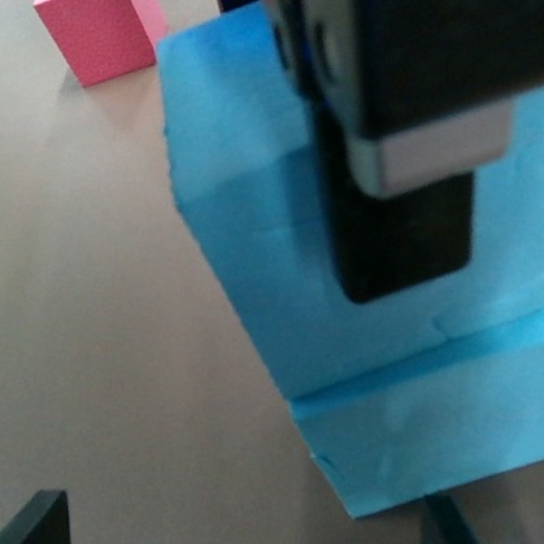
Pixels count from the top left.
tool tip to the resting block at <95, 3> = 341 millimeters.
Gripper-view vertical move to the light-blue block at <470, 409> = Up.
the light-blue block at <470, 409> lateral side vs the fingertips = Right.
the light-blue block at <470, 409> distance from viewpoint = 143 millimeters.
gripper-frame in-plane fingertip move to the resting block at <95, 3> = 111 millimeters to the left and 214 millimeters up.
